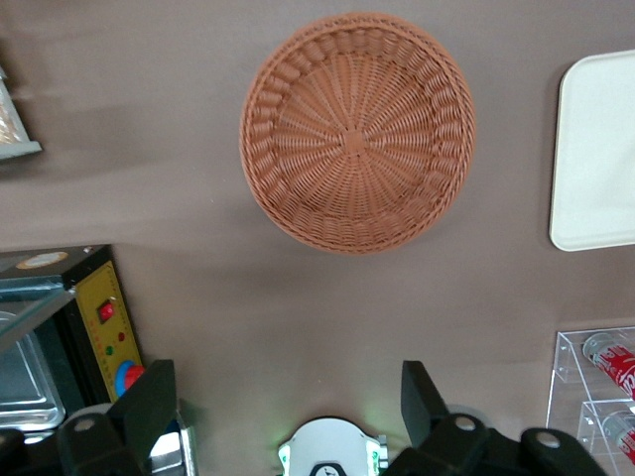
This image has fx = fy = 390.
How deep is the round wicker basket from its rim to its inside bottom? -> About 47 millimeters
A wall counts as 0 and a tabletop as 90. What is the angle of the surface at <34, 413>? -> About 88 degrees
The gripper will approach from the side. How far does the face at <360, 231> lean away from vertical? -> About 36 degrees
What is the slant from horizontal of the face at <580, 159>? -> About 0 degrees
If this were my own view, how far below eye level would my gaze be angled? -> About 71 degrees
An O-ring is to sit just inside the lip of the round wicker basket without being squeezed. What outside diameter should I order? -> About 273 millimeters
